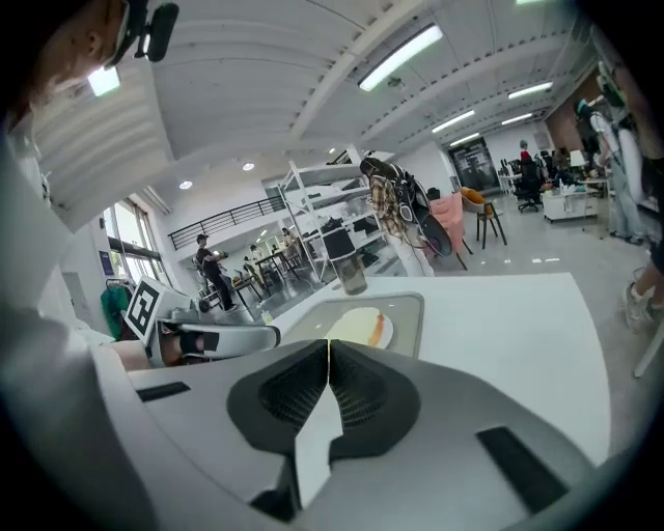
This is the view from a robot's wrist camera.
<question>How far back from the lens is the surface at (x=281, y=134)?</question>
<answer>2.24m</answer>
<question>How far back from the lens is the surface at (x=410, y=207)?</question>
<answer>1.17m</answer>
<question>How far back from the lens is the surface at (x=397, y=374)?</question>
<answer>0.06m</answer>
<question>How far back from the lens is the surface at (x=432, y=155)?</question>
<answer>3.96m</answer>
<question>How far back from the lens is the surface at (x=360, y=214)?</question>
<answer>2.50m</answer>
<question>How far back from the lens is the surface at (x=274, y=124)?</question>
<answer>1.97m</answer>
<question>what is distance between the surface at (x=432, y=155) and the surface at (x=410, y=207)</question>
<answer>4.91m</answer>
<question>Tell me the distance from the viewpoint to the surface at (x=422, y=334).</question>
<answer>0.25m</answer>
